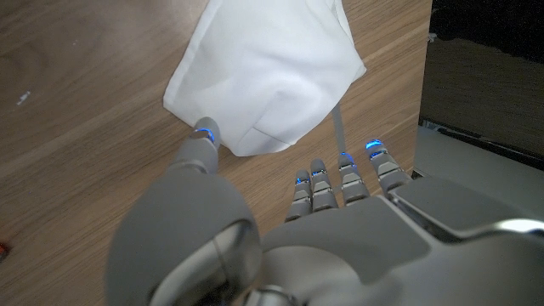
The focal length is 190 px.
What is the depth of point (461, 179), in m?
1.302
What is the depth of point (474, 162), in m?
1.362
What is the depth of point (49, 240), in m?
0.275
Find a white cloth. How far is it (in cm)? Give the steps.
Position in the image: (269, 69)
Edges: (172, 78), (356, 78)
Span in the image = 356 − 172 = 184 px
Physical span ≈ 25.4 cm
Distance from the camera = focal length × physical span ÷ span in the image = 190 × 25.4 ÷ 184 = 26.2 cm
